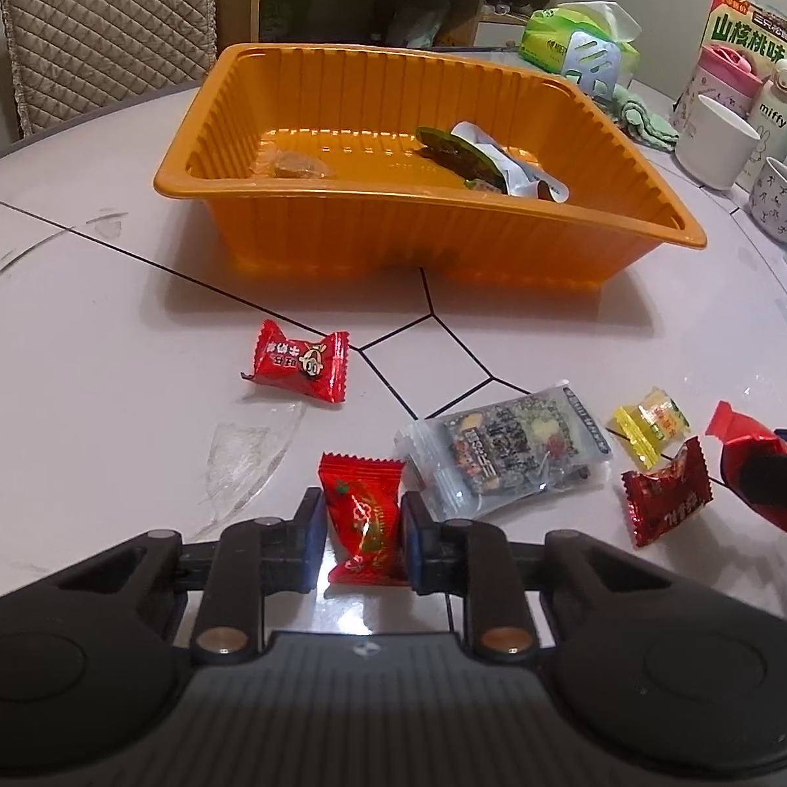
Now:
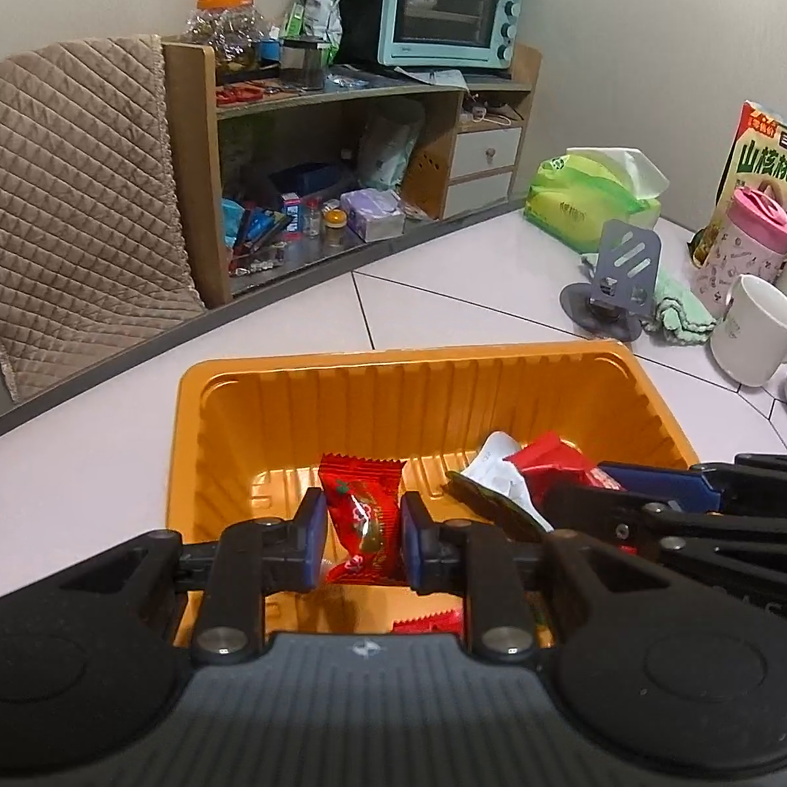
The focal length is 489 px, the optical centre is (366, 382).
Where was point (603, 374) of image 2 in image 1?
[553, 98]
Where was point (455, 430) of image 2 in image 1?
[428, 118]
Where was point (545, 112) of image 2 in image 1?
hidden
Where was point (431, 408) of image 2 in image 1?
[408, 93]
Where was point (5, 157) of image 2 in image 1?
[66, 6]
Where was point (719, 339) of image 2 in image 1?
[682, 145]
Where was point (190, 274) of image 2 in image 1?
hidden
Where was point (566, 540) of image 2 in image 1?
on the gripper
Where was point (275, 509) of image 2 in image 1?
[278, 149]
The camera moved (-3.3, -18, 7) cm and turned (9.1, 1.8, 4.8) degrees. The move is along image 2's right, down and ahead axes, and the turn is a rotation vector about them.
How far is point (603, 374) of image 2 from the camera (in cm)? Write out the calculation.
In image 1: (553, 98)
Lens distortion: too large to triangulate
Estimated depth ≈ 28.9 cm
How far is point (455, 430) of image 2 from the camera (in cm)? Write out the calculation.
In image 1: (428, 118)
Lens distortion: too large to triangulate
Estimated depth ≈ 29.4 cm
